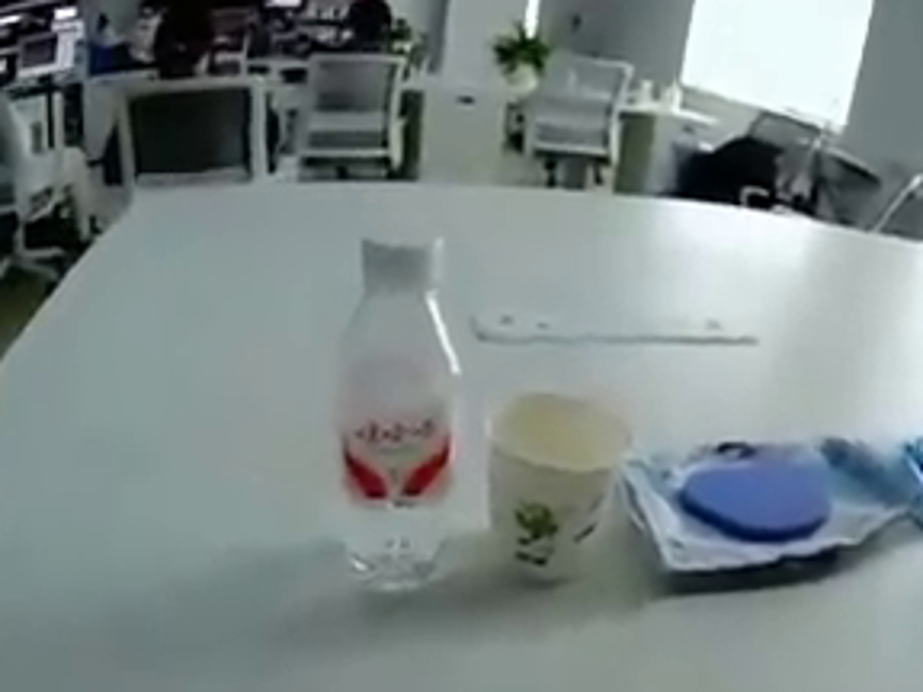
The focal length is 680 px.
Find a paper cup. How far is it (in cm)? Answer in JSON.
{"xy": [568, 475], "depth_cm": 31.0}
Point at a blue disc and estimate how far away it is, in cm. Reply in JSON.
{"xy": [754, 501], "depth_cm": 41.7}
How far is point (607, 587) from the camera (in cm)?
35.9
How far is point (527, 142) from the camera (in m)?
3.107
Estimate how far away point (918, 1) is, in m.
2.214
